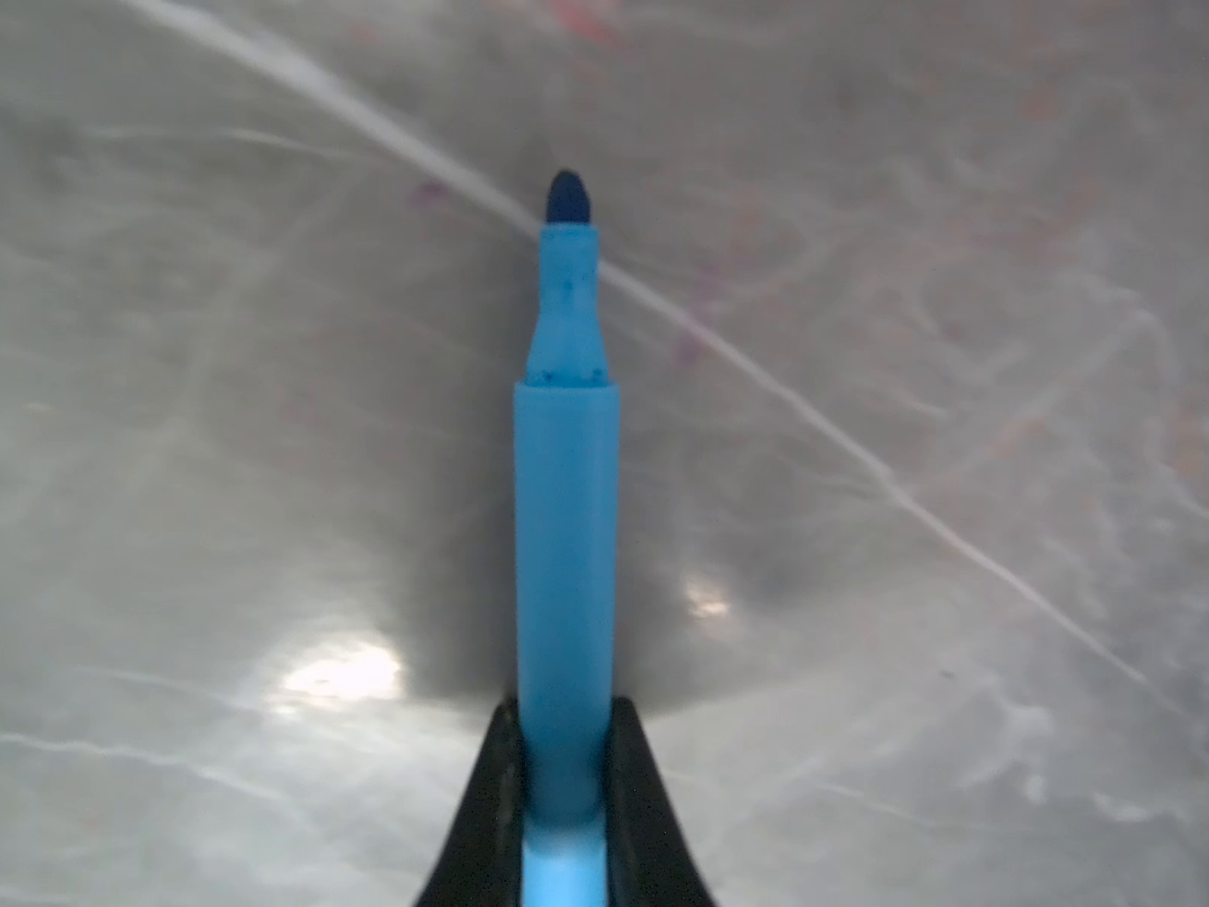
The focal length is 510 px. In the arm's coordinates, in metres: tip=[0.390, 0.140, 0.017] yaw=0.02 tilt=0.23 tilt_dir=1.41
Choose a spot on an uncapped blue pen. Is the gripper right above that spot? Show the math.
Uncapped blue pen: at (565, 511)
Spot straight below the gripper: (552, 727)
Error right in the picture ≈ 0.002 m
Error up in the picture ≈ 0.044 m
Picture right, in the arm's axes = (cos(yaw), sin(yaw)) = (cos(0.02), sin(0.02)) = (1.000, 0.020)
Picture up, in the arm's axes = (-sin(yaw), cos(yaw)) = (-0.020, 1.000)
Move = error right × picture right + error up × picture up = 0.002 × (1.000, 0.020) + 0.044 × (-0.020, 1.000) = (0.001, 0.044) m
Target = tip + move = (0.390, 0.140) + (0.001, 0.044) = (0.391, 0.184) m
Length of the move = √(0.001² + 0.044²) = 0.044 m
Lined up (within 0.02 m)? 0.044 ≥ 0.02, so no
